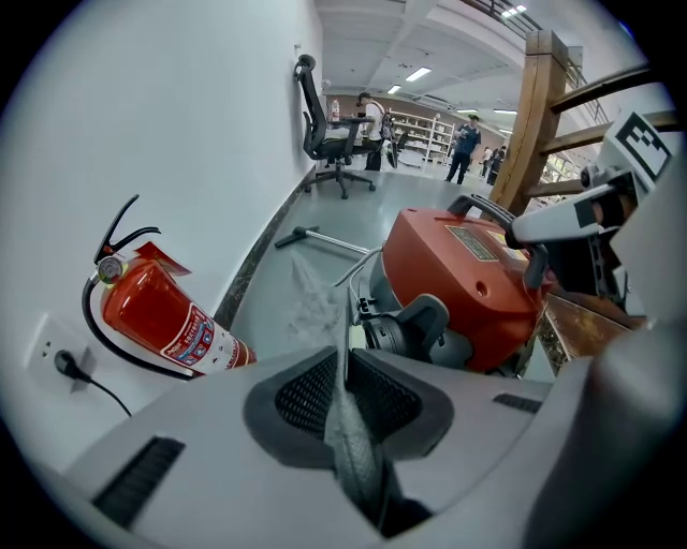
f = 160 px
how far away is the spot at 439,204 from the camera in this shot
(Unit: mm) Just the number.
1456
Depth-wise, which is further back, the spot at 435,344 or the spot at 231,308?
spot at 231,308
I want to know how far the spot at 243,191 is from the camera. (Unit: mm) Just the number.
553
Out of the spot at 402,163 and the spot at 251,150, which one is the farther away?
spot at 402,163
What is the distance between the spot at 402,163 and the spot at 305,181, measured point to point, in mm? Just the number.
4547
